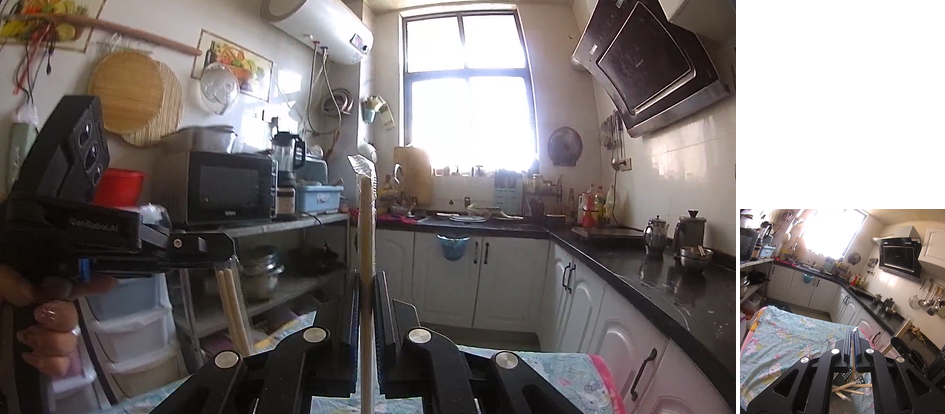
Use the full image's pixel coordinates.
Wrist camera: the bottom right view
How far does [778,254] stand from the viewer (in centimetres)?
130.1

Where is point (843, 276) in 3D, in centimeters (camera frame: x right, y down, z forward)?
(0.4, -75.4, 201.3)

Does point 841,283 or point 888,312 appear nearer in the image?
point 888,312

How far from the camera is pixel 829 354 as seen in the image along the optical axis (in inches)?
2.92

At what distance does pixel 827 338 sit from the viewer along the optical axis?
21.93 inches

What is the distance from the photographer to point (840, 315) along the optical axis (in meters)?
1.442

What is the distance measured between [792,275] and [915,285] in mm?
1797

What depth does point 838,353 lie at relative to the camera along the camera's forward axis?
75mm

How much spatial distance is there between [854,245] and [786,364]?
2.358 meters

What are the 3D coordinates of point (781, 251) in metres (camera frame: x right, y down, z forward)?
(-1.230, -1.144, 1.368)

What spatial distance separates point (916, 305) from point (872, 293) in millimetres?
934

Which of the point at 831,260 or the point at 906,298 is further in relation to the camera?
the point at 831,260

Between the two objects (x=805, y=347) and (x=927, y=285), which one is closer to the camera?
(x=805, y=347)

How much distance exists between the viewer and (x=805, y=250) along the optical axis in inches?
63.54

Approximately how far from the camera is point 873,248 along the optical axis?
1967 mm

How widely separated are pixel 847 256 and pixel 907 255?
4.472 ft

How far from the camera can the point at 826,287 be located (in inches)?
64.08
